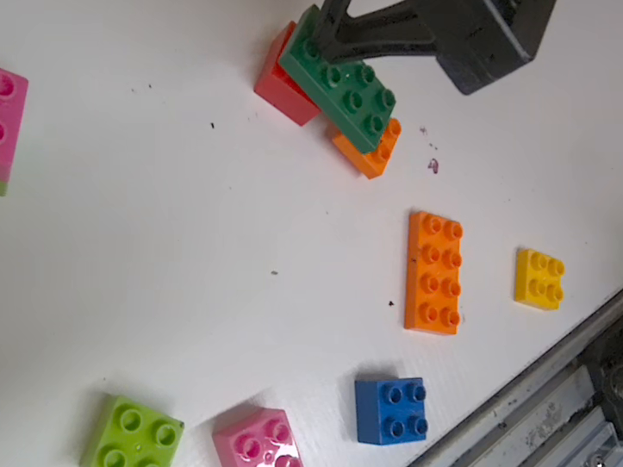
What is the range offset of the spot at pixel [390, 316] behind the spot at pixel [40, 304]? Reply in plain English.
How much farther the spot at pixel [390, 316] is than the spot at pixel [40, 304] from the camera: 97 millimetres.

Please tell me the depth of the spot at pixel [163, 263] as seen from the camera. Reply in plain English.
The camera is separated from the spot at pixel [163, 263] by 260 millimetres.

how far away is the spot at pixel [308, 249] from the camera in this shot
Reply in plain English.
The distance from the camera to the spot at pixel [308, 249] is 303 millimetres.

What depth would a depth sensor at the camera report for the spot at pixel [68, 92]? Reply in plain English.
Seen from the camera, the spot at pixel [68, 92] lies at a depth of 253 millimetres.

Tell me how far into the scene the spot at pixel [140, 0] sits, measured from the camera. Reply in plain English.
The image puts the spot at pixel [140, 0] at a depth of 281 millimetres.

